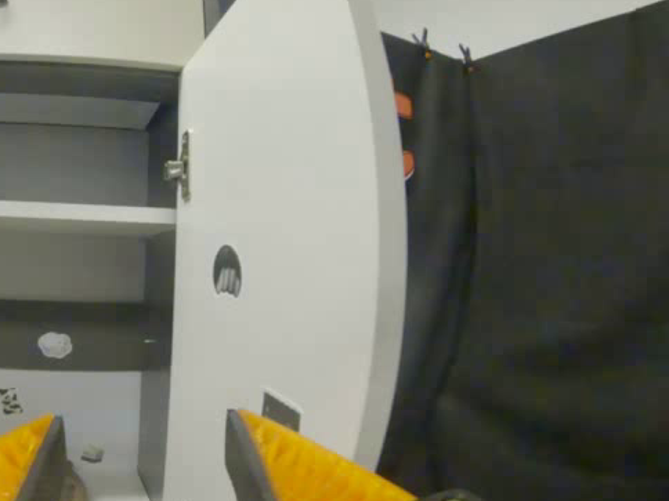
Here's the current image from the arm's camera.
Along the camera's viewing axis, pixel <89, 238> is 56 cm out.
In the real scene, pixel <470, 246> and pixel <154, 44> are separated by 85 cm, point to point.
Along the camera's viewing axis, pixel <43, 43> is 29 cm out.
